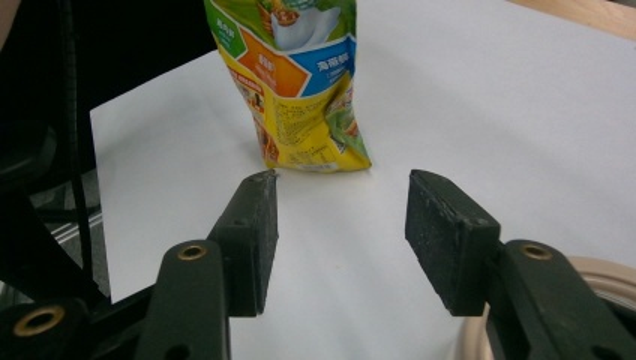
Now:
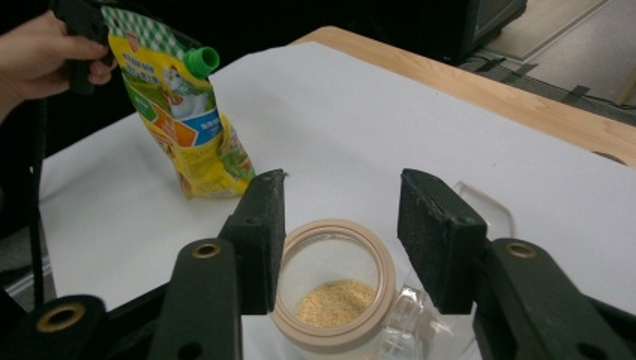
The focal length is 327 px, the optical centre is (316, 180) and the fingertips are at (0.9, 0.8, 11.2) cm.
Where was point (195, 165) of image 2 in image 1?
[295, 126]
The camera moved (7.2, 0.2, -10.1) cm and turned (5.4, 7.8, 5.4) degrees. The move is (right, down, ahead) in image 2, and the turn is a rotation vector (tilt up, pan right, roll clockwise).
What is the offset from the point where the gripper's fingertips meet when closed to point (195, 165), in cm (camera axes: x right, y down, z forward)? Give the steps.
In image 1: (295, 126)
Lens distortion: small
Without the rotation = (295, 126) rotated by (-5.4, -7.8, -5.4) degrees = (247, 161)
Parallax in x = 247 - 195 = 52 px
Pixels from centre = 247 - 316 = -69 px
Depth = (focal length * move right - pixels from centre * move ahead) / parallax = (327 * 7.2 - (-69) * (-10.1)) / 52 = (2354.4 - 696.9) / 52 = 1657.5 / 52 = 31.9 cm
Right of the camera = (x - centre x) * depth / focal length = (195 - 316) * 31.9 / 327 = -11.8 cm
Down from the camera = (y - centre y) * depth / focal length = (165 - 180) * 31.9 / 327 = -1.5 cm
From the fingertips = (right, down, depth) - fingertips = (-11.8, -1.5, 31.9) - (0.9, 0.8, 11.2) = (-12.7, -2.3, 20.7) cm
Between the fingers? no
